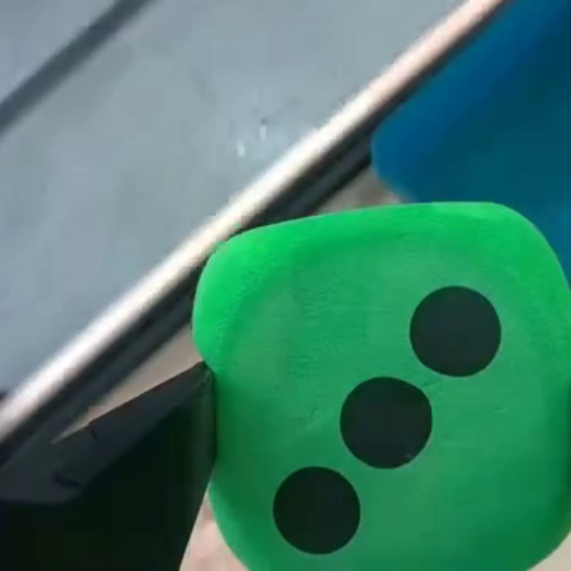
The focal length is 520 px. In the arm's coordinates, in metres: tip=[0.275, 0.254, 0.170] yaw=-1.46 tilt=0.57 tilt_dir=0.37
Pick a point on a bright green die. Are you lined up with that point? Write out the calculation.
Bright green die: at (387, 403)
Going straight down, the gripper lands at: (394, 379)
Error right in the picture ~ -0.001 m
Error up in the picture ~ -0.005 m
Picture right, in the arm's axes = (cos(yaw), sin(yaw)) = (cos(-1.46), sin(-1.46)) = (0.111, -0.994)
Picture up, in the arm's axes = (-sin(yaw), cos(yaw)) = (0.994, 0.111)
Move = error right * picture right + error up * picture up = -0.001 * (0.111, -0.994) + (-0.005) * (0.994, 0.111) = (-0.005, 0.000) m
Goal = tip + move = (0.275, 0.254) + (-0.005, 0.000) = (0.270, 0.254) m
Length of the move = sqrt((-0.005)**2 + 0.000**2) = 0.005 m
Lined up (within 0.02 m)? 0.005 < 0.02, so yes
